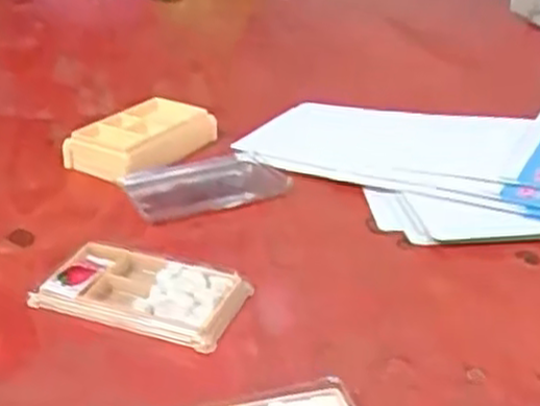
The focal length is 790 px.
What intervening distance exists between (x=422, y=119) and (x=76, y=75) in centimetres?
44.9

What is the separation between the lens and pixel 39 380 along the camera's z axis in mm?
473

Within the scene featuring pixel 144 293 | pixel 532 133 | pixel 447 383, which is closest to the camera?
pixel 447 383

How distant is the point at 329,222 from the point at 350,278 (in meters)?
0.085

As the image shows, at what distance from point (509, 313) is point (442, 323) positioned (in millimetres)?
47

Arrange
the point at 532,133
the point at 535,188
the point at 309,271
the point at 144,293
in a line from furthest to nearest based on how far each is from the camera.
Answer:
the point at 532,133, the point at 535,188, the point at 309,271, the point at 144,293

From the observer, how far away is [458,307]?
1.811 feet

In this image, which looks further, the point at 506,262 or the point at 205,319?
the point at 506,262

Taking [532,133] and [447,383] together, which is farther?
[532,133]

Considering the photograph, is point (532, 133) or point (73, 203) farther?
point (532, 133)

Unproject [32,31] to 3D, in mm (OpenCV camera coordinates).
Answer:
(-356, -256, 1166)

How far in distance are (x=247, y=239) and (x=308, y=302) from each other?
9.4 cm

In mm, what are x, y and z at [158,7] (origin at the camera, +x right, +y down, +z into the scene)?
(-189, -329, 1334)

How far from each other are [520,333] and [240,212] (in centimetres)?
25.5

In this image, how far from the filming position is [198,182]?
723 mm

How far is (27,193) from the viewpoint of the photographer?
72.4cm

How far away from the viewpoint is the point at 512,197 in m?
0.676

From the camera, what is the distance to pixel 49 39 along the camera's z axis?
1.143 meters

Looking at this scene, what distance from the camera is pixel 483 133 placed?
850mm

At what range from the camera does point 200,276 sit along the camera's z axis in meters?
0.554

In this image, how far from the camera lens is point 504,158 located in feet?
2.846

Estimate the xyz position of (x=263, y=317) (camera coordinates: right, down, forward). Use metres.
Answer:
(-0.005, 0.083, 0.565)

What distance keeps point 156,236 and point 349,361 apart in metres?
0.199
